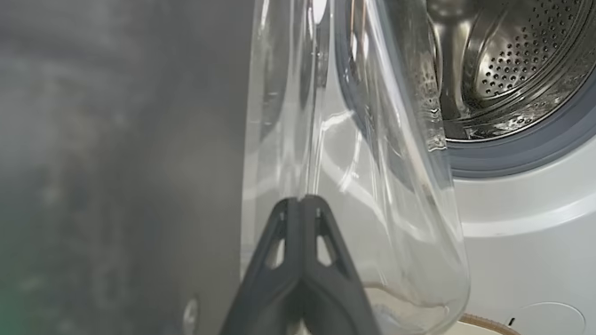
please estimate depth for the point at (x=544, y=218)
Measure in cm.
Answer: 52 cm
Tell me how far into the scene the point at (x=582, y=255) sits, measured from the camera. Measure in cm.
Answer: 53 cm
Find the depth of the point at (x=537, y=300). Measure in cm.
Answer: 58 cm
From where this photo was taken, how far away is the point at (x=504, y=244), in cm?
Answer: 54 cm
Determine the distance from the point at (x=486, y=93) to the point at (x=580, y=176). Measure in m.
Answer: 0.29 m
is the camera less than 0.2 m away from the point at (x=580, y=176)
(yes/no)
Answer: no
